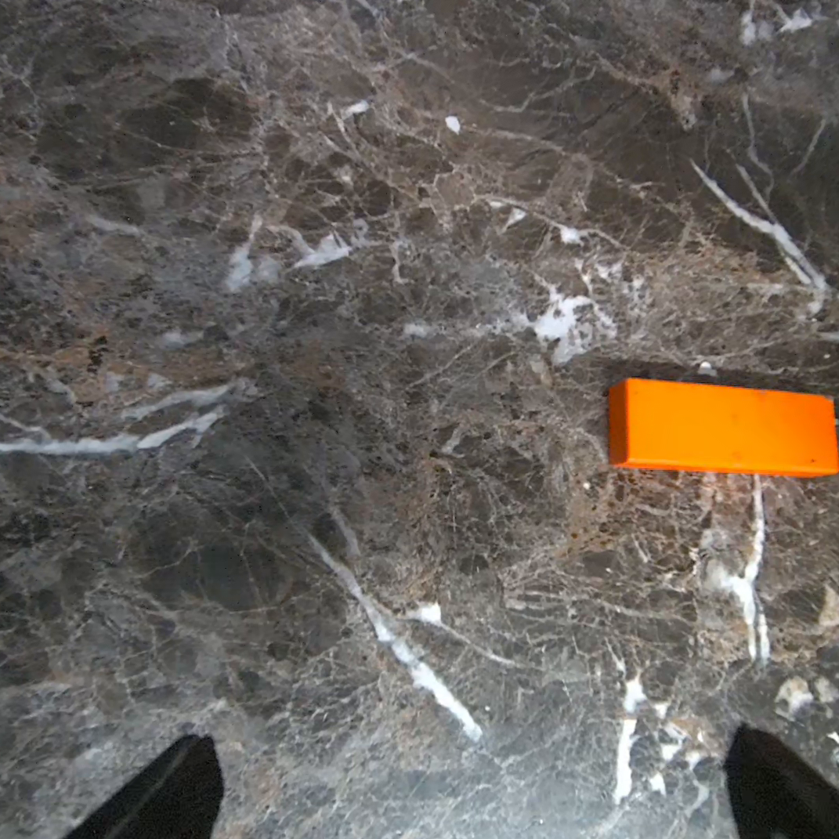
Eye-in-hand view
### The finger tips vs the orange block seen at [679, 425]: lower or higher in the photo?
lower

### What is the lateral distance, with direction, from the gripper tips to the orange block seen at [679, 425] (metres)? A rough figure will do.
right by 0.08 metres

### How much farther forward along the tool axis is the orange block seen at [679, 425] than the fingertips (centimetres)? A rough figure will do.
11 centimetres

